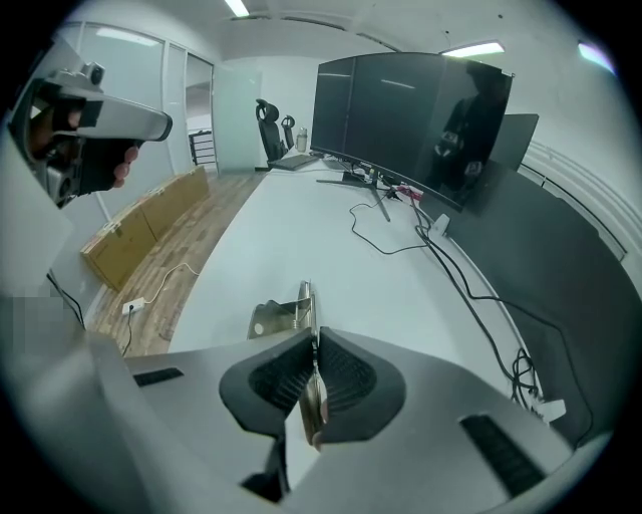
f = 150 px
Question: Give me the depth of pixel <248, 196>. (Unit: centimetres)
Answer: Approximately 213.3 centimetres.

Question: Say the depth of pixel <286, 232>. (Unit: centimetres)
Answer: Pixel <286, 232> sits about 29.8 centimetres away.

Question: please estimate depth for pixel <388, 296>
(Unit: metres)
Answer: The camera is 0.217 metres from pixel <388, 296>.

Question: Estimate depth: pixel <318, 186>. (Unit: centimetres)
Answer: 52.1 centimetres.

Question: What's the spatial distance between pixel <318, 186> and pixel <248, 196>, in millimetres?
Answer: Roughly 2074 millimetres.

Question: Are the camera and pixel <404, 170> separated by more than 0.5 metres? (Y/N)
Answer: N

